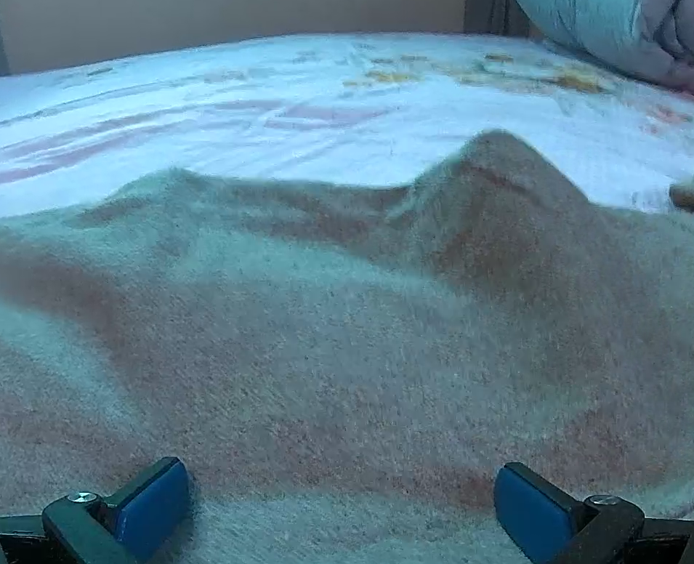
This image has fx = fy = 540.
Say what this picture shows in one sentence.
A rumpled greyish-brown cloth lies on a white patterned sheet, with two blue-padded gripper fingers at the bottom of the view.
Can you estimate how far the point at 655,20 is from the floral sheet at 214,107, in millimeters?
Just about 735 mm.
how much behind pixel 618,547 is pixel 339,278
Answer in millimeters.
It's 141 mm deeper.
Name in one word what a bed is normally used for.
Sleeping
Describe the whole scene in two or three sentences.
A fuzzy greyish-brown cloth with raised folds fills the foreground, with a gripper's blue-padded fingers at the lower left and lower right. Behind it is a white sheet with purple streaks and yellowish and green patterning. A puffy bluish-grey piece of bedding sits in the top right corner, and a plain wall is in the background.
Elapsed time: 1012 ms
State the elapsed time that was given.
1012 ms
